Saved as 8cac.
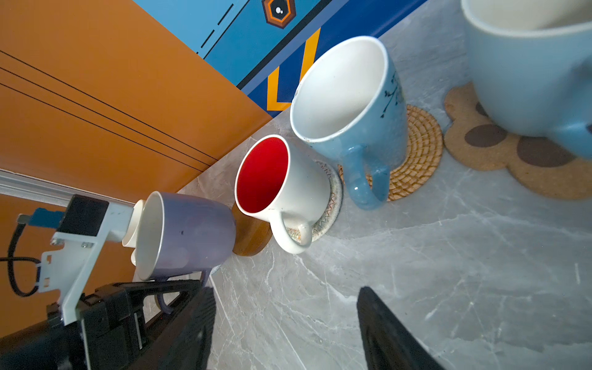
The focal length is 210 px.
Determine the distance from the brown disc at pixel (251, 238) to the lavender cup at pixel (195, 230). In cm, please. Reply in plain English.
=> Measured point to point, the brown disc at pixel (251, 238) and the lavender cup at pixel (195, 230) are 10.0 centimetres apart.
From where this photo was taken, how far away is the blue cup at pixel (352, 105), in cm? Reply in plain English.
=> In camera coordinates, the blue cup at pixel (352, 105) has a depth of 20.4 centimetres.
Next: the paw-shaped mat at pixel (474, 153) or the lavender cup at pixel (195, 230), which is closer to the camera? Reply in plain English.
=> Looking at the paw-shaped mat at pixel (474, 153) and the lavender cup at pixel (195, 230), the camera sits closer to the paw-shaped mat.
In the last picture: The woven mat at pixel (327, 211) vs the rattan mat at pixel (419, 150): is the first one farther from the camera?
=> Yes.
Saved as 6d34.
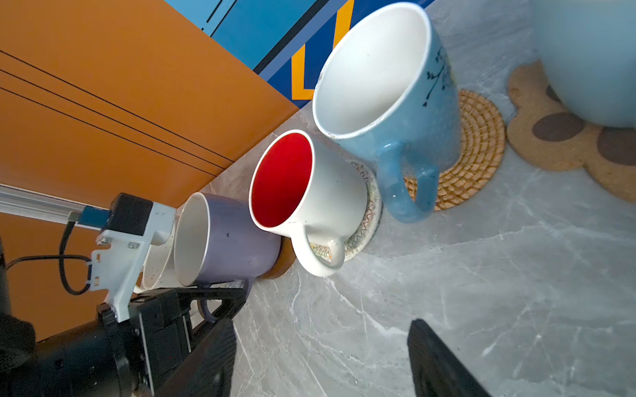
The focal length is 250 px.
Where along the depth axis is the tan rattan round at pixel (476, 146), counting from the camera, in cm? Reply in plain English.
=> From where the picture was taken, the tan rattan round at pixel (476, 146) is about 19.2 centimetres away.
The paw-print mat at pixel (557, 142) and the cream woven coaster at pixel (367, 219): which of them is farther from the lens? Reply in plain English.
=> Of the paw-print mat at pixel (557, 142) and the cream woven coaster at pixel (367, 219), the one with the larger depth is the cream woven coaster.
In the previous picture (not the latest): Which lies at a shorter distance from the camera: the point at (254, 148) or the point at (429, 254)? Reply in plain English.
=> Between the point at (429, 254) and the point at (254, 148), the nearer to the camera turns out to be the point at (429, 254).
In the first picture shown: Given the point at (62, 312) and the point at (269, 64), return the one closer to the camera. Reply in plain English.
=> In the comparison between the point at (62, 312) and the point at (269, 64), the closer to the camera is the point at (62, 312).
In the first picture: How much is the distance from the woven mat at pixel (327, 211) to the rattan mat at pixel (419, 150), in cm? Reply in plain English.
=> A straight line from the woven mat at pixel (327, 211) to the rattan mat at pixel (419, 150) would be 11.2 centimetres long.
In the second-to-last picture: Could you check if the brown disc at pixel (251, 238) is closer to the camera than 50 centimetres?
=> Yes.
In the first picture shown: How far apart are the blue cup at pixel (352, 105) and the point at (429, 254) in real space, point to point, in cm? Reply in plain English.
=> As the crow flies, the blue cup at pixel (352, 105) to the point at (429, 254) is 14.2 centimetres.
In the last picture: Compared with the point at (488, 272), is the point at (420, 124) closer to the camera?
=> Yes.
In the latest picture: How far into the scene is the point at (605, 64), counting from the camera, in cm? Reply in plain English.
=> The scene depth at the point at (605, 64) is 9.6 centimetres.
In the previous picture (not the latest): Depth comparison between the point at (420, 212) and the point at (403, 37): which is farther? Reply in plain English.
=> Comparing the point at (403, 37) and the point at (420, 212), the more distant object is the point at (403, 37).
